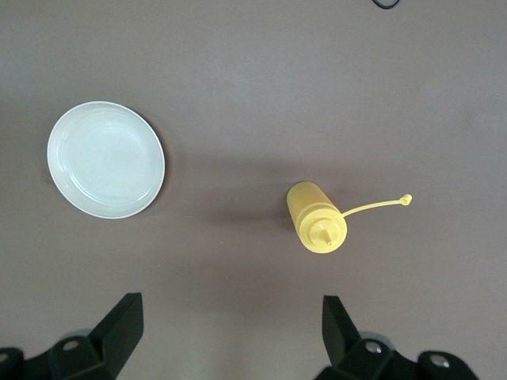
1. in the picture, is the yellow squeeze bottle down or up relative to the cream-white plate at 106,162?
down
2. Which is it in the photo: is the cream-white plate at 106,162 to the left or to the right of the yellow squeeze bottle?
left
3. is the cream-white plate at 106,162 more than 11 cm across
yes
